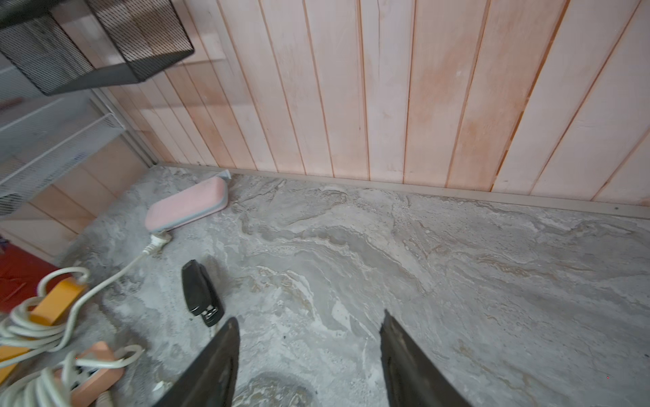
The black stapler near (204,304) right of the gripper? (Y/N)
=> N
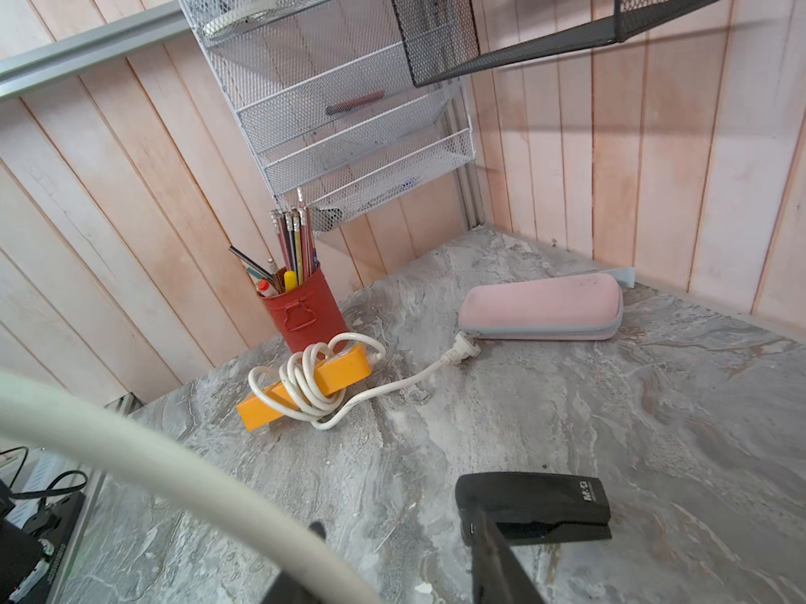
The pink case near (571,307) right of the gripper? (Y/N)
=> Y
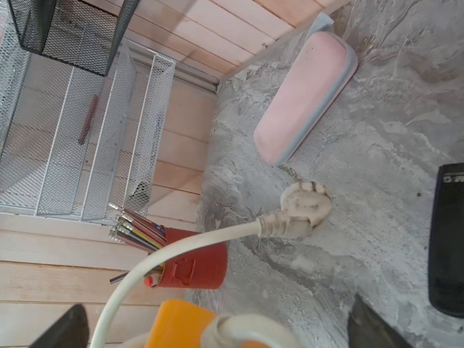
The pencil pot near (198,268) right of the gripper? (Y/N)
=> N
